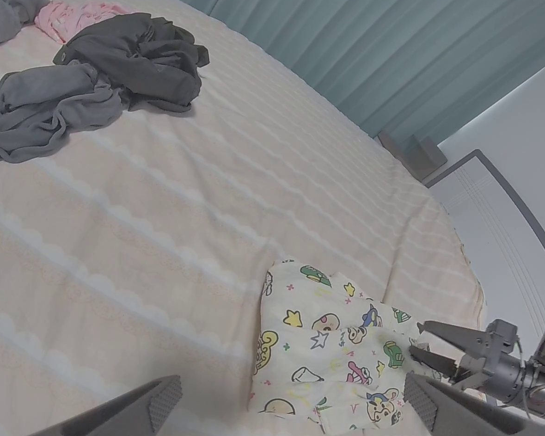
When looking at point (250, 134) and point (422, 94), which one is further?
point (422, 94)

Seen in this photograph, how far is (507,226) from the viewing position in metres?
0.808

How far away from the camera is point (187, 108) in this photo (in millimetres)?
403

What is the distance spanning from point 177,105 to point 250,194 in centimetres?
19.7

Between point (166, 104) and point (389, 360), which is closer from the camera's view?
point (389, 360)

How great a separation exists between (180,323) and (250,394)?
0.098 metres

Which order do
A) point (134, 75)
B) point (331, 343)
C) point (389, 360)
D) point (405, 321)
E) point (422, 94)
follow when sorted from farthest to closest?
1. point (422, 94)
2. point (405, 321)
3. point (134, 75)
4. point (389, 360)
5. point (331, 343)

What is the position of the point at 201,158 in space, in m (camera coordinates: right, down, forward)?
(-0.109, -0.092, 0.365)

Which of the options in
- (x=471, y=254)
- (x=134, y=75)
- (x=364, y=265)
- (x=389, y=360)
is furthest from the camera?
(x=471, y=254)

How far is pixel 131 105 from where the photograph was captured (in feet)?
1.110

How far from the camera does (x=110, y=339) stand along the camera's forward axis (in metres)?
0.165

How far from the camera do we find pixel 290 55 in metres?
1.315

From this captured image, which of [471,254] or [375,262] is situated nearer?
[375,262]

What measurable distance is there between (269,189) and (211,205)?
127 mm

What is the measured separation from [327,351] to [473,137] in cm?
175.1

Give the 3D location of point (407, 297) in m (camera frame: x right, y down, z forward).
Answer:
(0.320, 0.179, 0.489)

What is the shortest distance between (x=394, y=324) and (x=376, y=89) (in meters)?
1.525

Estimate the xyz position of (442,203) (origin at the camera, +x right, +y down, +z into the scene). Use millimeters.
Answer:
(985, -120, 1211)

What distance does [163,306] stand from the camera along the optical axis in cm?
21.0

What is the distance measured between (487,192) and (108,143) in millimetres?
1512

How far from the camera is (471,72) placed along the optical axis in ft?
3.758

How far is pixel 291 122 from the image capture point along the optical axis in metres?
0.674

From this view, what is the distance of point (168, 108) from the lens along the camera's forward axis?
381mm
